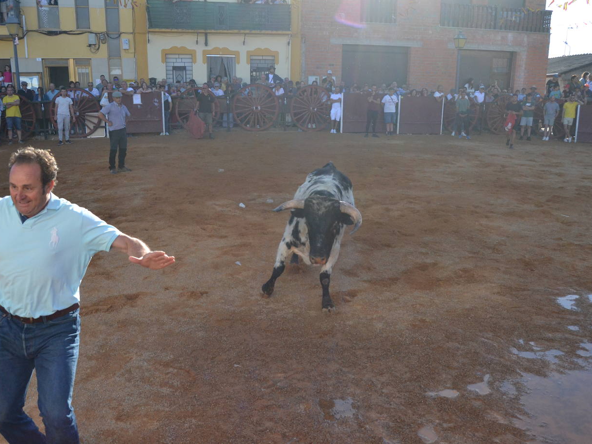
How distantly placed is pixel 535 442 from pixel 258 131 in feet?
53.4

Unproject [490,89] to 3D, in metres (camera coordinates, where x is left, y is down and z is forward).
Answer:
(-7.40, -5.05, 21.65)

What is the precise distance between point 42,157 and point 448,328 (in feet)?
11.4

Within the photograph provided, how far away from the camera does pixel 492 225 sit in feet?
26.5

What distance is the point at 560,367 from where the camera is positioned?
13.5ft

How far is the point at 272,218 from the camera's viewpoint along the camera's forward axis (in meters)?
8.26

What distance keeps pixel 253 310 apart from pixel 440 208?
4.87 meters

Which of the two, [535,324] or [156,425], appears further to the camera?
[535,324]

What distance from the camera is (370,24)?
77.3 ft

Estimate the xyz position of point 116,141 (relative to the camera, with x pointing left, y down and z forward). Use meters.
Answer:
(3.50, -1.56, 10.97)

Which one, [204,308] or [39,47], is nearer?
[204,308]

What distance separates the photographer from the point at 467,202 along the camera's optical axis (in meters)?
9.48

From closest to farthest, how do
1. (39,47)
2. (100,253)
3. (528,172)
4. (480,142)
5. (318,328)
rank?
1. (318,328)
2. (100,253)
3. (528,172)
4. (480,142)
5. (39,47)

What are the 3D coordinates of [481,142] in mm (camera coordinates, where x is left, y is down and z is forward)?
(-5861, -2525, 17991)

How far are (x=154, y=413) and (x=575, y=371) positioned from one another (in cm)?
293

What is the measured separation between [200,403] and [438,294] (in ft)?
9.17

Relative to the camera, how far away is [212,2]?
22080 mm

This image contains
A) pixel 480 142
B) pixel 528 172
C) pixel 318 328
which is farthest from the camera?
pixel 480 142

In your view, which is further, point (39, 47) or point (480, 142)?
point (39, 47)

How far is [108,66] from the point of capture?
73.7 feet

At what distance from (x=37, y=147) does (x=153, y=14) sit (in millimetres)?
9357

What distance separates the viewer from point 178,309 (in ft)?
16.6

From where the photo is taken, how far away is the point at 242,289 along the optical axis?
556cm
